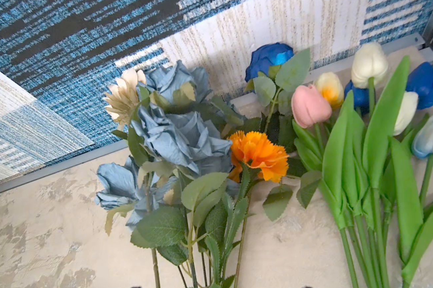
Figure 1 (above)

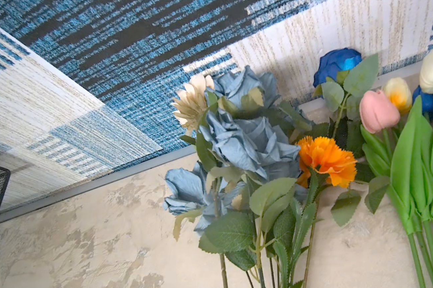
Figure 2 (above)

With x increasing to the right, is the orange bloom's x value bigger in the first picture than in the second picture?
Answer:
No
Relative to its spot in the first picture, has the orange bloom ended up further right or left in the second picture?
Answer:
Right
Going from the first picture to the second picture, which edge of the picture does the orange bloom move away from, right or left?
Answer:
Left
